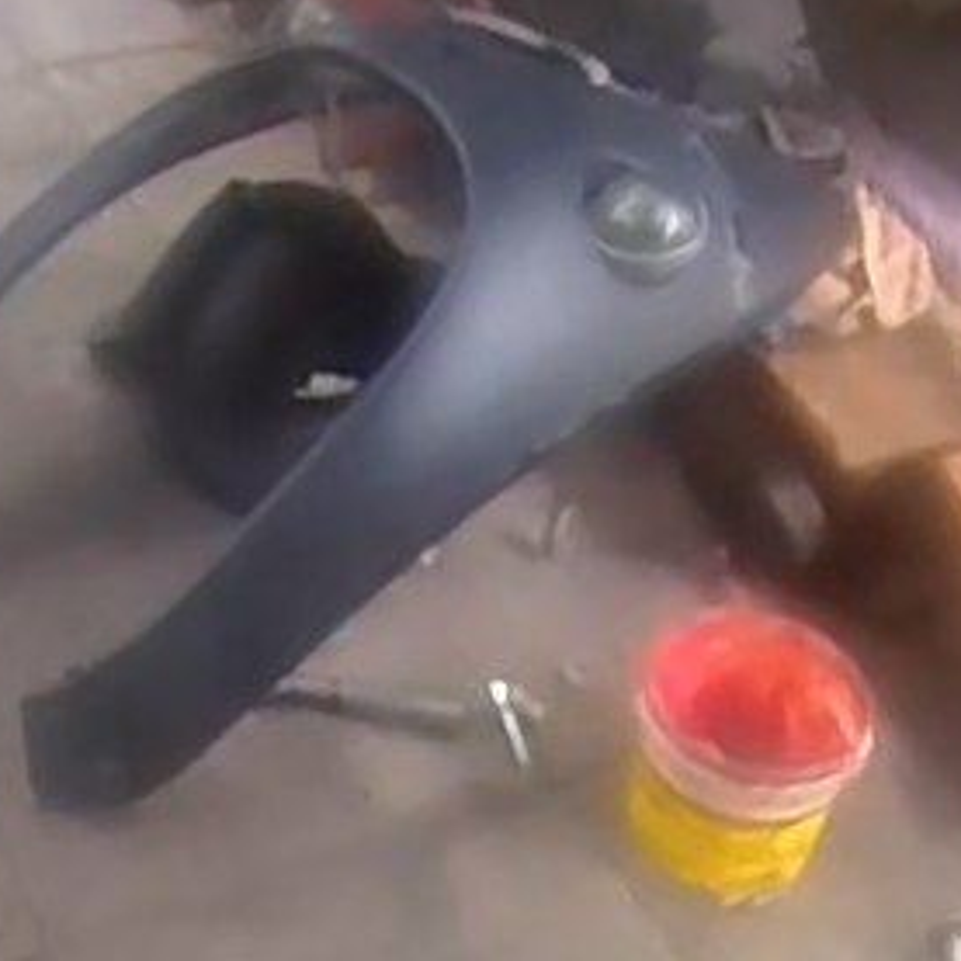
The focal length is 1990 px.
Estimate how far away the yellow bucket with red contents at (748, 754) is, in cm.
108.1
